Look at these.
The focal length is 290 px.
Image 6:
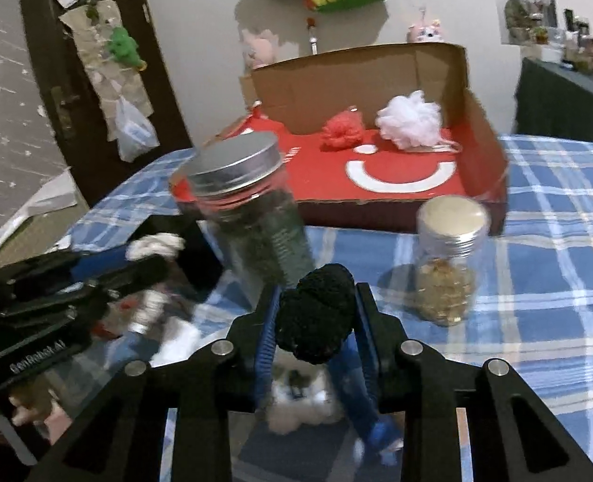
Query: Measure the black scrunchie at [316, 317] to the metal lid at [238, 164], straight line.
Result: ~0.080 meters
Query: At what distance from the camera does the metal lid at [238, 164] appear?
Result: ~0.135 meters
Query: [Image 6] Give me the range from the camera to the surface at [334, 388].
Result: ~0.153 meters
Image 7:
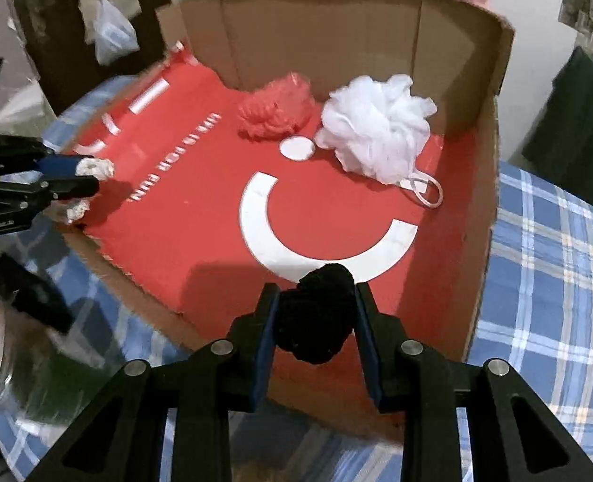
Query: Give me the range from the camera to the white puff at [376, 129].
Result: ~0.196 meters
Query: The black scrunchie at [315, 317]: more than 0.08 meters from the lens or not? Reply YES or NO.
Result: YES
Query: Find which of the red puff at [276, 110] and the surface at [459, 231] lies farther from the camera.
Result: the red puff at [276, 110]
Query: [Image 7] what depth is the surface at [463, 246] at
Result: ~0.149 meters
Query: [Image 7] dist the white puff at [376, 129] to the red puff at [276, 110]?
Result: ~0.090 meters
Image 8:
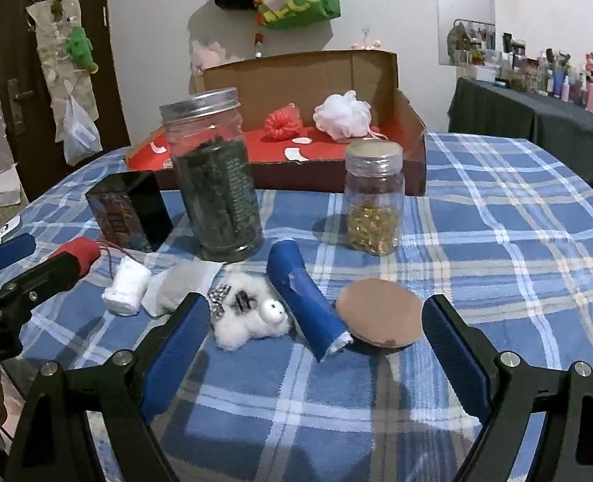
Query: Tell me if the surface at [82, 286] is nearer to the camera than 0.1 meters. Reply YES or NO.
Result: NO
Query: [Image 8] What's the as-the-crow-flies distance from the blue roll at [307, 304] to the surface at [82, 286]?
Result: ~0.211 meters
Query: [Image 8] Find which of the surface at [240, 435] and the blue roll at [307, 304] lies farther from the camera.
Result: the blue roll at [307, 304]
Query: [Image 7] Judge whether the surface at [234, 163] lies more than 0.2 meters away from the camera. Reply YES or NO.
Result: YES
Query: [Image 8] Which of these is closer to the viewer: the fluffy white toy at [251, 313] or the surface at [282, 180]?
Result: the fluffy white toy at [251, 313]
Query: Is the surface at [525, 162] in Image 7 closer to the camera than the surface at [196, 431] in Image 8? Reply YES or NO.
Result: NO
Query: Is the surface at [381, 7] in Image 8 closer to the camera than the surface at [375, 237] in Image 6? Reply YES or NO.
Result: NO
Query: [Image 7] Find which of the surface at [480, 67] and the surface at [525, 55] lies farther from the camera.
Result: the surface at [525, 55]
